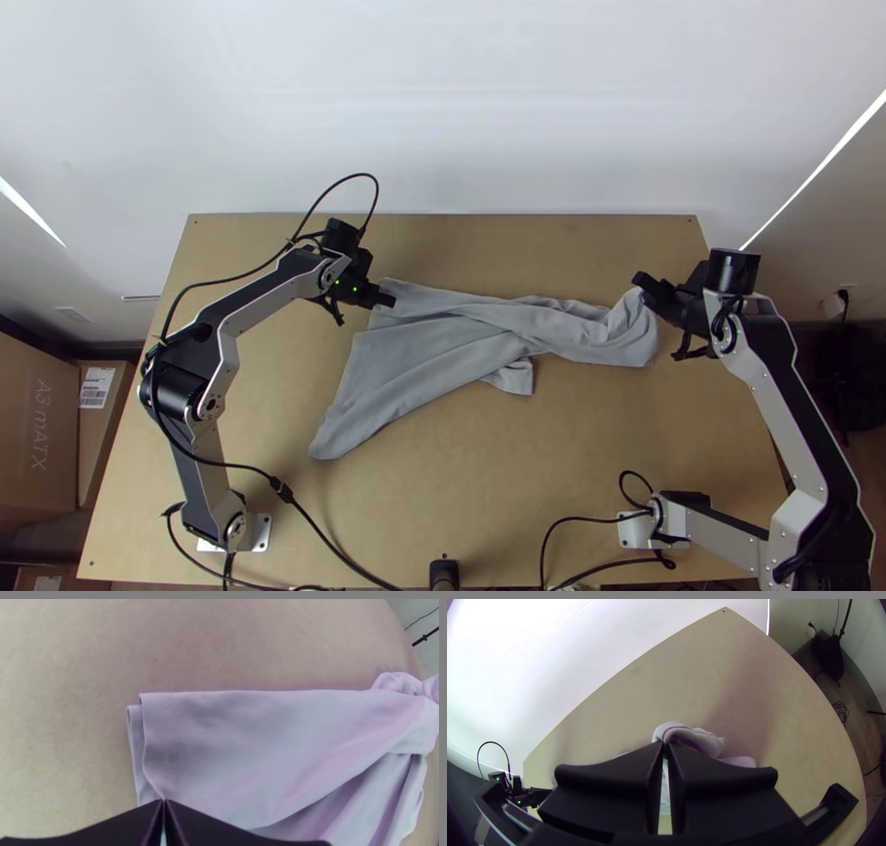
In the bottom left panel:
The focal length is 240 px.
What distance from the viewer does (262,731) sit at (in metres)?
0.156

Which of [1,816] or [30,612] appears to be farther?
[30,612]

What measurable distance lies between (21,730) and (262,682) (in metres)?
0.166

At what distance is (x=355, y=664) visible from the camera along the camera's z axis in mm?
254

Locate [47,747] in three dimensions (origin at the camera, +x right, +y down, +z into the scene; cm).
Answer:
(-9.3, 1.3, 10.7)

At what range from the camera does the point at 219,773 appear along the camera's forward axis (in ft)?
0.458

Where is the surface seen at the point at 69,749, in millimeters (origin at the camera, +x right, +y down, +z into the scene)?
(-81, 14, 112)

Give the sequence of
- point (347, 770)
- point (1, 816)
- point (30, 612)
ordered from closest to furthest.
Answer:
point (1, 816) < point (30, 612) < point (347, 770)

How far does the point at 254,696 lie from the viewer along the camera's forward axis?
0.159 m

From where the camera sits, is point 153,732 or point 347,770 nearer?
point 153,732

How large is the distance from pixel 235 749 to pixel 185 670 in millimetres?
60

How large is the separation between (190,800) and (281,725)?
3.15 inches

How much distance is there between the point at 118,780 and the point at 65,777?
0.098 feet

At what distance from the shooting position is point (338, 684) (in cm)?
22.2

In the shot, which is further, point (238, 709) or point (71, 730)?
point (238, 709)

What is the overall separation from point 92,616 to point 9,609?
7.3 cm

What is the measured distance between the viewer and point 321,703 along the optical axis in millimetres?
184

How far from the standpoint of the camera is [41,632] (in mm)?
122

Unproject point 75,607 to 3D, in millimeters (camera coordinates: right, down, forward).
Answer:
(-98, -89, 138)

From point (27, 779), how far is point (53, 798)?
1.9 centimetres

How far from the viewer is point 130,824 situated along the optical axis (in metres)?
0.064

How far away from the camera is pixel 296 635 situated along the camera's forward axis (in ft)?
0.709

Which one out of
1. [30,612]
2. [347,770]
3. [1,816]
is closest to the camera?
[1,816]
